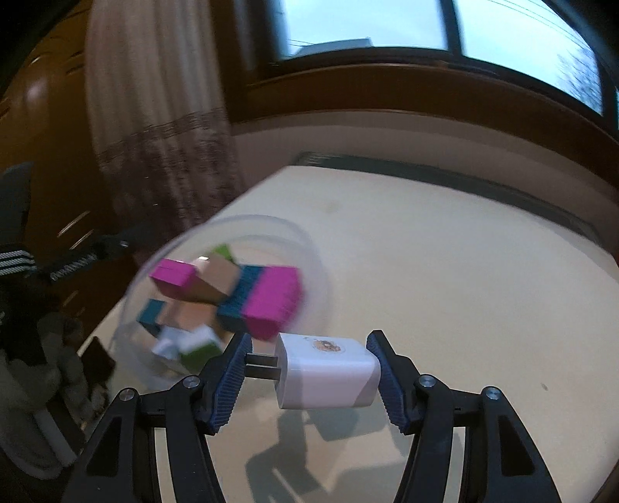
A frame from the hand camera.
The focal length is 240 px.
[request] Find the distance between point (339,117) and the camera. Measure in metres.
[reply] 0.462 m from the camera.
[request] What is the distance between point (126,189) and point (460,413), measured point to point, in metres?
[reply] About 0.951 m, straight-line.
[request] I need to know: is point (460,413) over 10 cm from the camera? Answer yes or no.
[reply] no
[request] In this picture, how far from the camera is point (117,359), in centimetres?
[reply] 18.2 cm.
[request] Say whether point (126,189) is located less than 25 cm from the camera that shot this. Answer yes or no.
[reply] no
